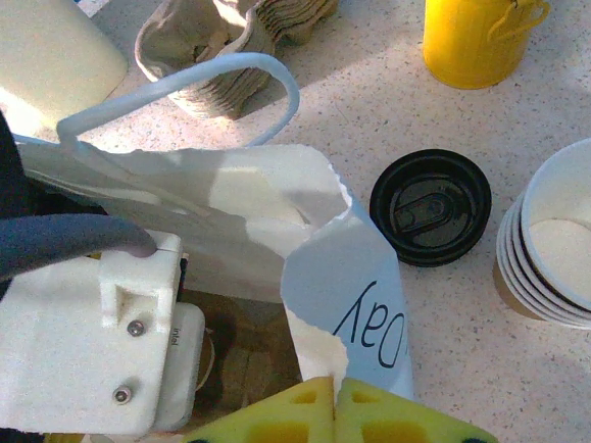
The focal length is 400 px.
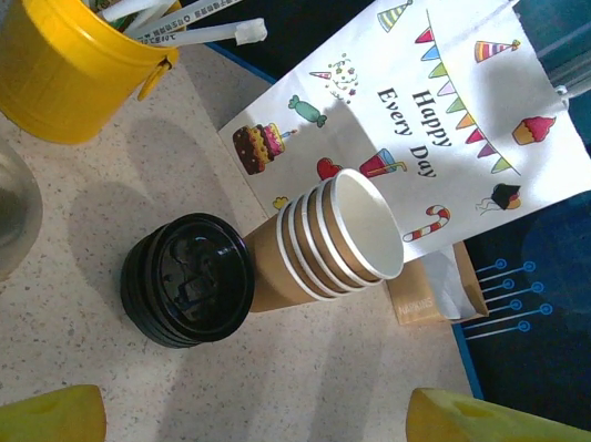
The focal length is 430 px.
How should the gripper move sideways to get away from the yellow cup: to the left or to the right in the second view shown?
right
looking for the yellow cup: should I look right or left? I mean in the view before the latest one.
right
